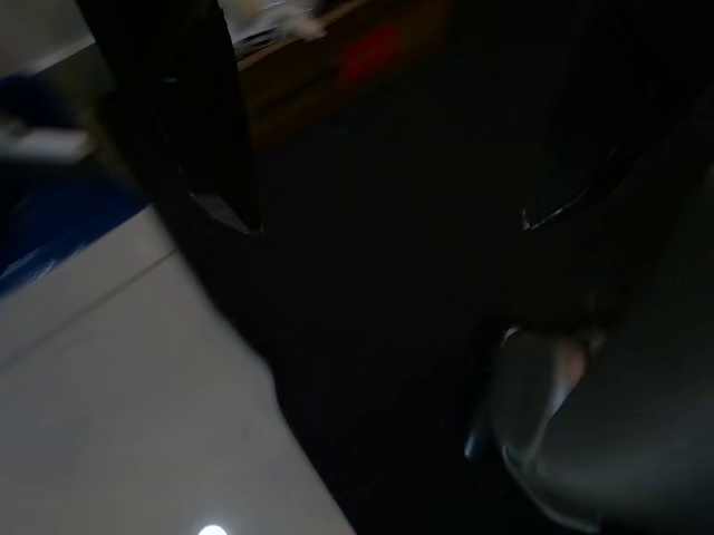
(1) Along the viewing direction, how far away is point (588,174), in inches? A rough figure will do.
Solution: 3 in
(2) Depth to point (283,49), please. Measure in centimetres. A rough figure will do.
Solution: 66 cm
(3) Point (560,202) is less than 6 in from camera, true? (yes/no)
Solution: yes
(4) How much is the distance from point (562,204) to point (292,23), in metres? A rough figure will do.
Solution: 0.71 m
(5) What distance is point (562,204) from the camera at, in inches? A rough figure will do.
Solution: 4 in
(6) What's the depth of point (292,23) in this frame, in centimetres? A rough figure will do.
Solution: 68 cm
